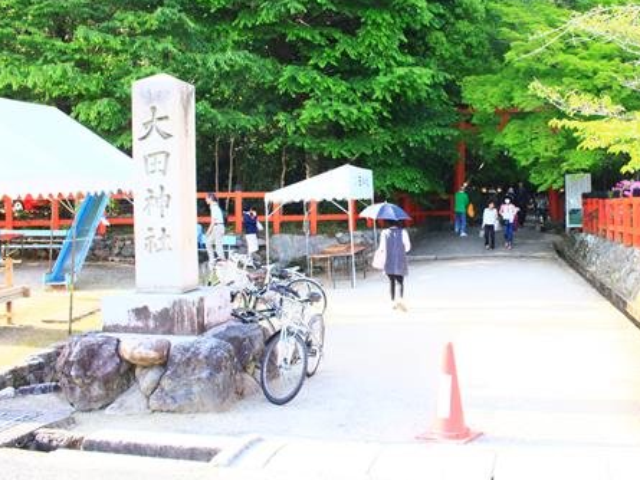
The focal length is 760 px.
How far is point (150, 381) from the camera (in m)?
7.141
